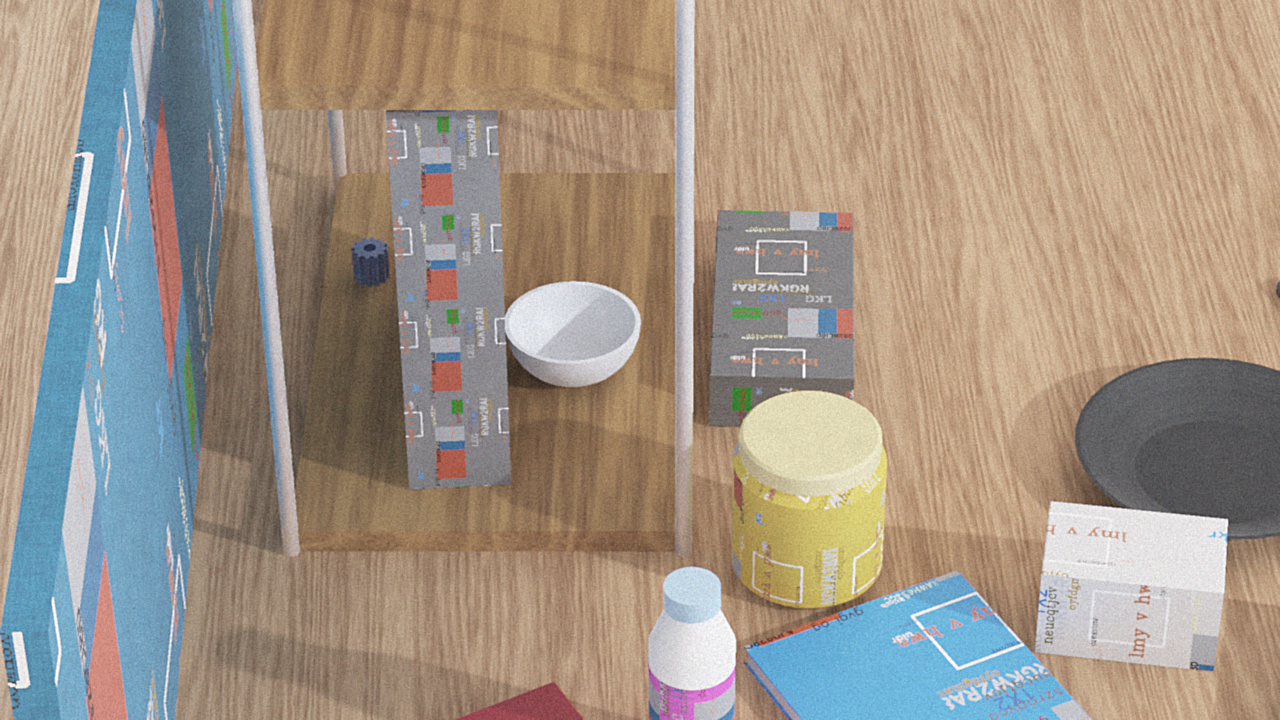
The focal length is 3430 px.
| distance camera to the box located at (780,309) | 2.13 m. |
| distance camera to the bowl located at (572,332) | 2.14 m. |
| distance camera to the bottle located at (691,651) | 1.79 m. |
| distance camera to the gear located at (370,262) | 2.18 m. |
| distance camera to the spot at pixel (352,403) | 2.10 m. |
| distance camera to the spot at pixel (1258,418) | 2.09 m. |
